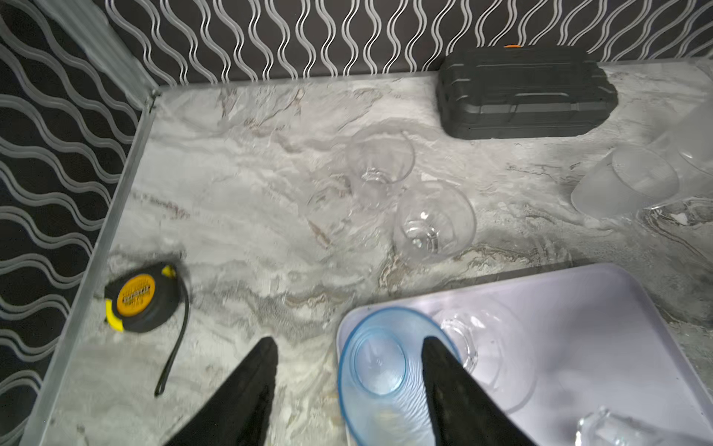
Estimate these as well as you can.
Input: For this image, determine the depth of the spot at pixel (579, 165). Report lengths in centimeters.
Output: 39.5
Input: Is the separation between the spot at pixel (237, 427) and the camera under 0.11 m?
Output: Yep
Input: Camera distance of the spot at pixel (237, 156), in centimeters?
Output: 40.8
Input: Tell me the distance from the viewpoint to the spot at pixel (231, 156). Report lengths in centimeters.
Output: 40.8
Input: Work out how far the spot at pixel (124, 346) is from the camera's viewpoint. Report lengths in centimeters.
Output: 29.2
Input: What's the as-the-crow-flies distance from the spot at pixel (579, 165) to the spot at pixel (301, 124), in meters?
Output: 0.457
